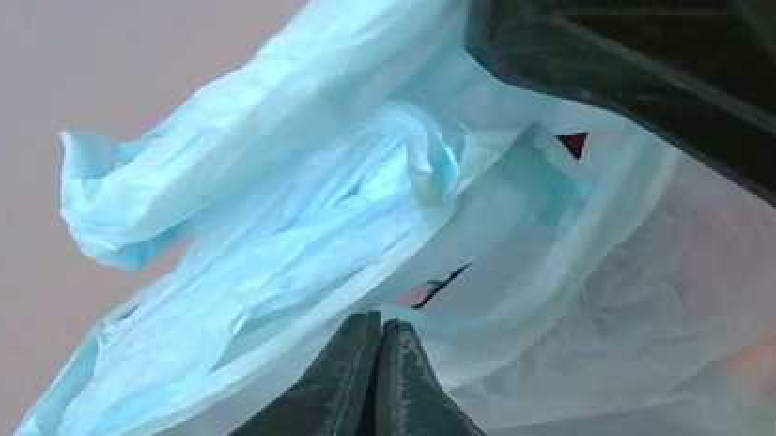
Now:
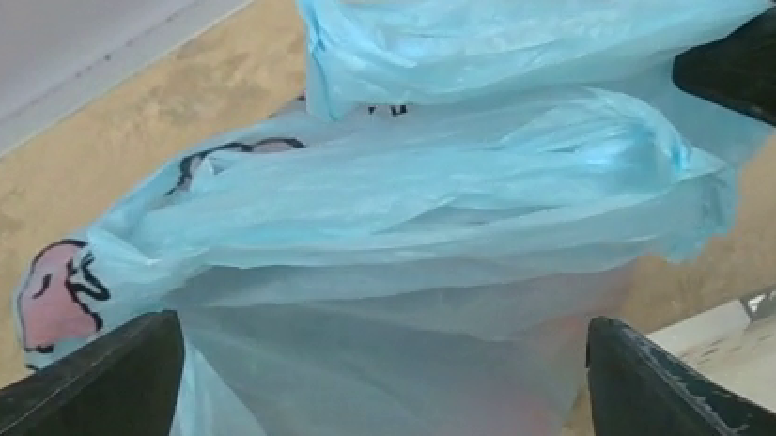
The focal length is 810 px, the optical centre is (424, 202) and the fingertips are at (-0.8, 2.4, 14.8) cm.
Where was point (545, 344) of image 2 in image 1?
[725, 392]
